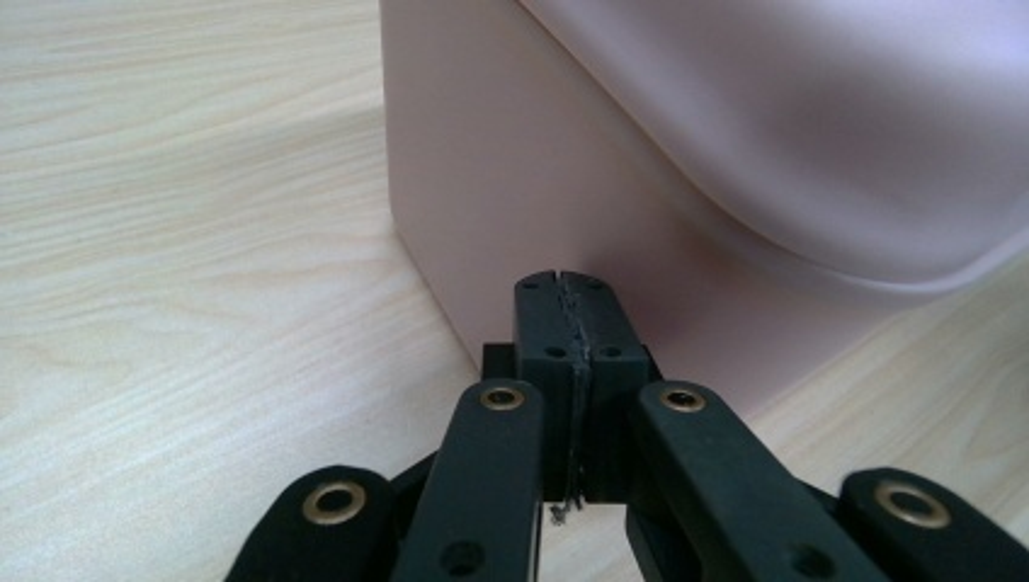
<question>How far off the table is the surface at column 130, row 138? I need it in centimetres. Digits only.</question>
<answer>0.0</answer>
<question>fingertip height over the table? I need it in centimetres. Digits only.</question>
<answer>7.8</answer>
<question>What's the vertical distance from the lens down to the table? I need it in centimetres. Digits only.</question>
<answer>17.0</answer>
